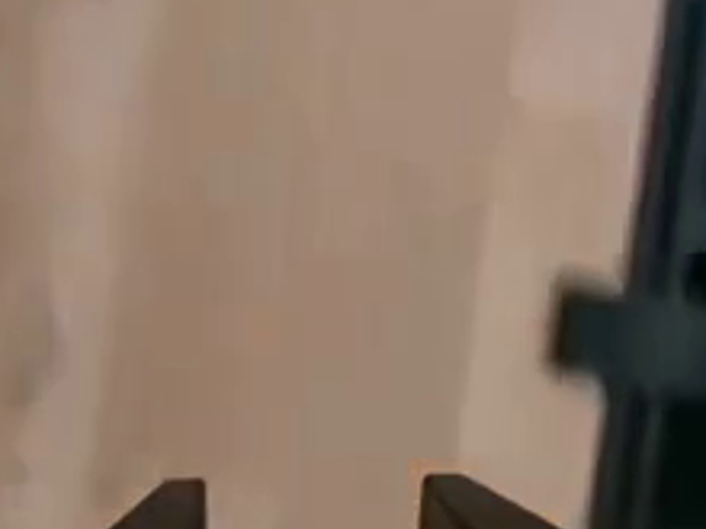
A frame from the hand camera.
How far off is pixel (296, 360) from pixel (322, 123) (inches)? Approximately 2.3 inches
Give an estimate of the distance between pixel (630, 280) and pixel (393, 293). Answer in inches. Approximately 2.9 inches
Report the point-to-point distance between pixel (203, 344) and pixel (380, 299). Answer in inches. Approximately 1.9 inches
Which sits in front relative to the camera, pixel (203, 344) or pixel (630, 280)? Pixel (203, 344)
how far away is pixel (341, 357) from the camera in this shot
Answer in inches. Approximately 10.4 inches
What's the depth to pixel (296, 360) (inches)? Approximately 10.2 inches
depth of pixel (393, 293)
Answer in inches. Approximately 10.6 inches
